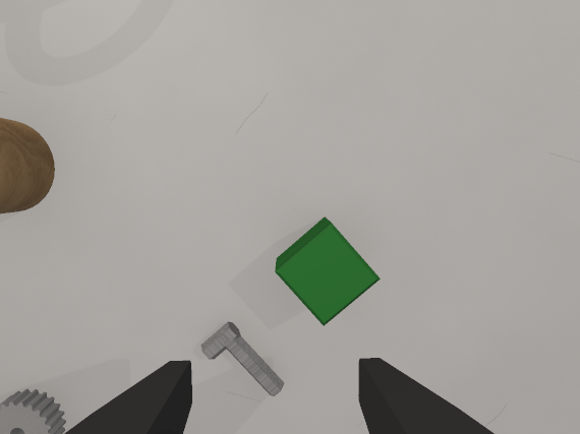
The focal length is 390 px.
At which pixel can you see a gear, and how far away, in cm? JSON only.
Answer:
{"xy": [23, 426], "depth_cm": 16.1}

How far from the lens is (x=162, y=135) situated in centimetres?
16.0

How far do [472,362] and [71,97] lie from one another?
206 mm

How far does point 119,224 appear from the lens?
0.535ft

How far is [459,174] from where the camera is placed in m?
0.163

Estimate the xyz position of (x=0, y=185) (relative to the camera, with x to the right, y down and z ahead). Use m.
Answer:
(-0.101, -0.011, 0.131)

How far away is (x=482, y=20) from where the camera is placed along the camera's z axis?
0.157 m

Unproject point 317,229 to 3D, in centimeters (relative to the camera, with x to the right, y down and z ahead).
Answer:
(1.1, 0.5, 14.8)

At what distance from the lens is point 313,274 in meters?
0.139

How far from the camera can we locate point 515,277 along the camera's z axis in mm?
167

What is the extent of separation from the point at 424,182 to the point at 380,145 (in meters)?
0.024

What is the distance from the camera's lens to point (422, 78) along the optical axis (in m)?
0.159

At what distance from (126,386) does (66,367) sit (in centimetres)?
2.8

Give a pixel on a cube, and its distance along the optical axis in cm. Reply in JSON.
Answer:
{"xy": [325, 271], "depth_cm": 13.8}

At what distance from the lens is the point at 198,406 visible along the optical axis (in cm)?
17.1

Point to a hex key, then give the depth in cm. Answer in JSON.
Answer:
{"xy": [243, 355], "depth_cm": 16.2}

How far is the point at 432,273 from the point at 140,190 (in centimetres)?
13.0
